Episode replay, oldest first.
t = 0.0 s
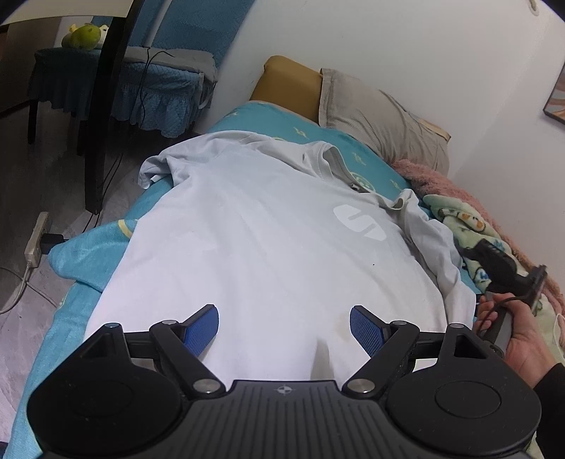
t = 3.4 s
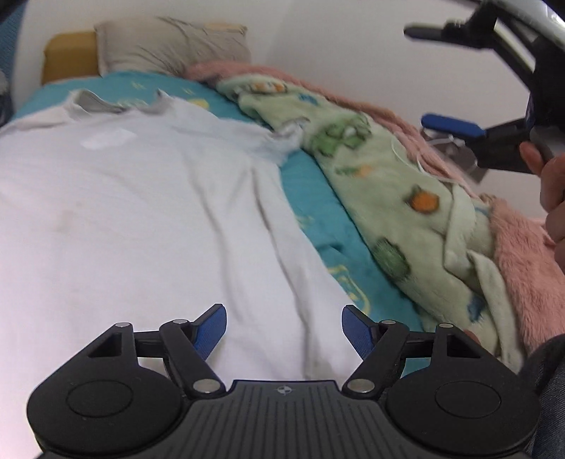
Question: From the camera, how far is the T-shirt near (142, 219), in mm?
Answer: ~239 millimeters

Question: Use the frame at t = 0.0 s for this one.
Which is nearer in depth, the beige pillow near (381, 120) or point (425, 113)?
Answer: the beige pillow near (381, 120)

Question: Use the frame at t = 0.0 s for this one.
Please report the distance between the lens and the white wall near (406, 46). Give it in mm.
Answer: ~822 millimeters

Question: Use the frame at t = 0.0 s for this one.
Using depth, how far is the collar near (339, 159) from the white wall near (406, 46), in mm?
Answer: ~912 millimeters

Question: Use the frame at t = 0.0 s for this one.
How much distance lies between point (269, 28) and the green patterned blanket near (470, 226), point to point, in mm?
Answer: ~1082 millimeters

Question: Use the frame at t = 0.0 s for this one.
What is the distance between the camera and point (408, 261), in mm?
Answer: ~376 millimeters

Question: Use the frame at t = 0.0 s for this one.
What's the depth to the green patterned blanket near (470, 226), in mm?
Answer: ~657 millimeters

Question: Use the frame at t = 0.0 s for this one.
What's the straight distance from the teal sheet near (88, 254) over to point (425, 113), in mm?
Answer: ~1348 millimeters

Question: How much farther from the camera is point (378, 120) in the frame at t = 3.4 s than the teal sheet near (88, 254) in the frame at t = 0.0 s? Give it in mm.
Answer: 431 millimeters

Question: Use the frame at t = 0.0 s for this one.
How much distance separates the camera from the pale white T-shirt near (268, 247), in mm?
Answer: ~248 millimeters

